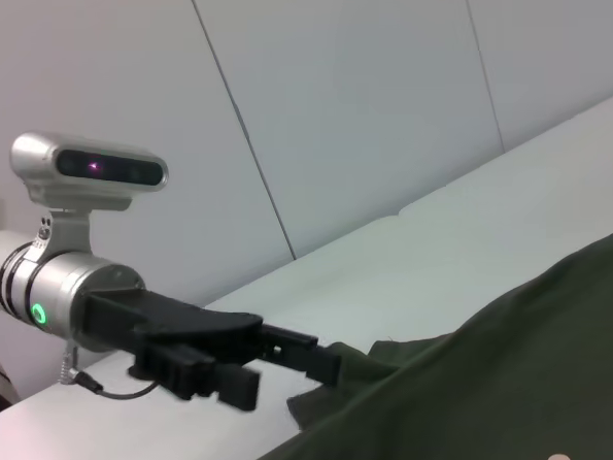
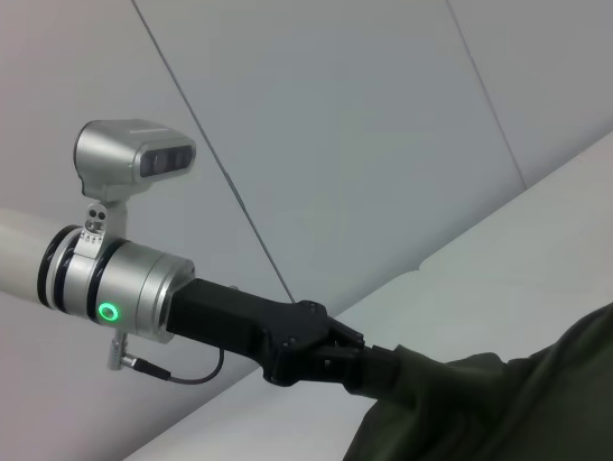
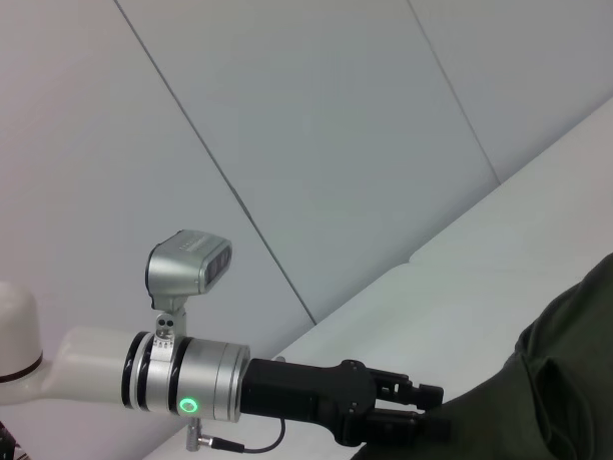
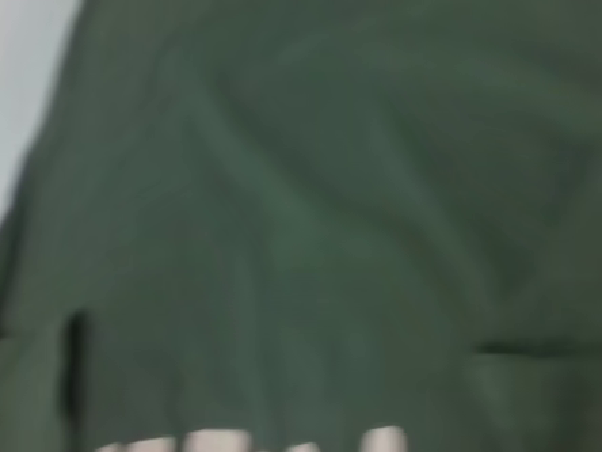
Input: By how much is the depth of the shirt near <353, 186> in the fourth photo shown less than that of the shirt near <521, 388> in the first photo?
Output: 9.4 cm
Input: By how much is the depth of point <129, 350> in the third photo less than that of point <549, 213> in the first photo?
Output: 25.5 cm
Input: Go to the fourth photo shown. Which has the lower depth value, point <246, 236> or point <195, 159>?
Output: Point <246, 236>
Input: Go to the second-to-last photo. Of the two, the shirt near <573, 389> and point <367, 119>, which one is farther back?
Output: Point <367, 119>
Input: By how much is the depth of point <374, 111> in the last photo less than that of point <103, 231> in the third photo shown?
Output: 41.8 cm
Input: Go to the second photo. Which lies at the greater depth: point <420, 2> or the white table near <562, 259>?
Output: Point <420, 2>
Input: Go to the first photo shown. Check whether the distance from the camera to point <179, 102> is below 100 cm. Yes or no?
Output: Yes
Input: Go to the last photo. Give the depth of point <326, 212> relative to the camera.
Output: 34.9 cm
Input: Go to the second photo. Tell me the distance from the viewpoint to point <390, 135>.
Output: 90.3 cm
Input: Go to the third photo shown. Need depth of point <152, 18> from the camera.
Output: 78.3 cm
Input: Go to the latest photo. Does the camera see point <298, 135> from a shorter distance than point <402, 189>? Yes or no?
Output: No
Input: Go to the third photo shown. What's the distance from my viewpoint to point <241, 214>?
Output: 84.2 cm
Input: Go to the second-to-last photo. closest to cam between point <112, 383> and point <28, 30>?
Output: Point <112, 383>
